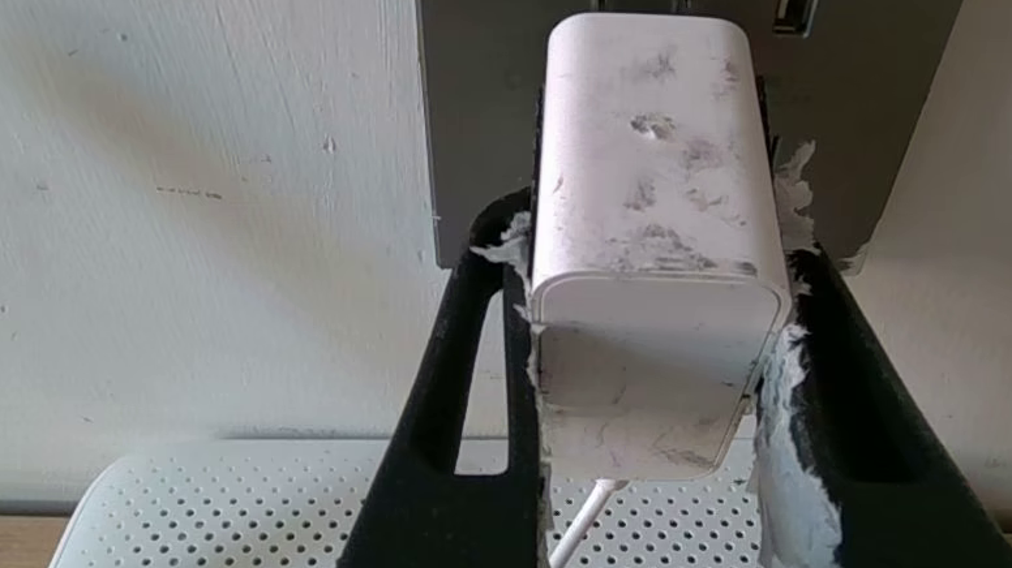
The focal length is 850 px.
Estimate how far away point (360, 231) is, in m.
0.178
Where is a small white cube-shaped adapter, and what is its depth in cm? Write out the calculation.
Position in the image: (659, 297)
Endpoints: (534, 246), (780, 246)
Span in the image = 780 - 534 = 246 px
Physical span ≈ 2.9 cm
Depth = focal length × physical span / span in the image = 850 × 2.9 / 246 = 10.0 cm
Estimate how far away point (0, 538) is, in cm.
23.4
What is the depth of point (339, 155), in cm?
16.6
